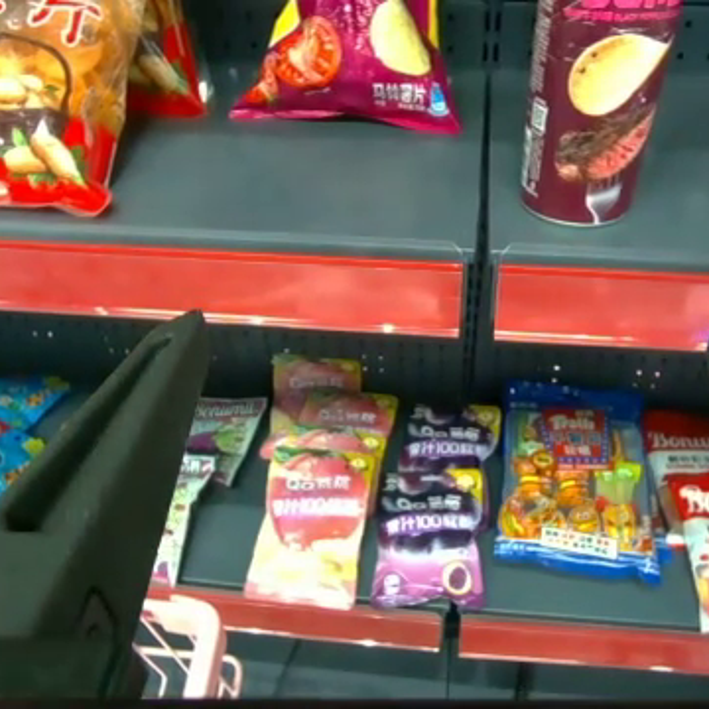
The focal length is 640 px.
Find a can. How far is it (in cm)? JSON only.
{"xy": [601, 38], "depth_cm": 29.5}
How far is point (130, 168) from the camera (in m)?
0.417
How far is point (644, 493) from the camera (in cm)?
67.4
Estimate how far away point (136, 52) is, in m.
0.461
